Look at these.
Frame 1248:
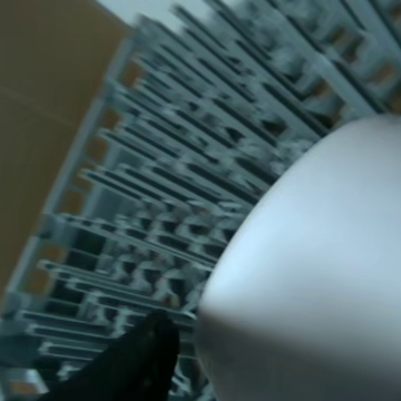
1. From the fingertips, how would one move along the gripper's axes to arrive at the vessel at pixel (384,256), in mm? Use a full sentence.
The vessel at pixel (384,256) is 27 millimeters right, 30 millimeters up and 11 millimeters back.
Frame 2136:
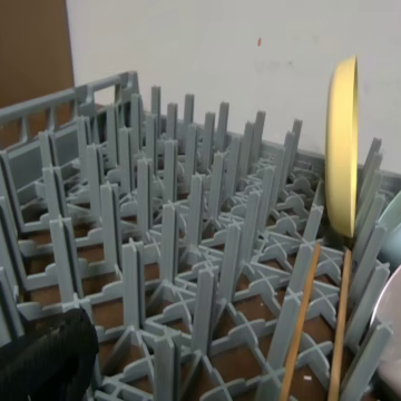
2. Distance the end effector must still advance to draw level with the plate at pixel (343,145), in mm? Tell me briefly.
It's 215 millimeters.
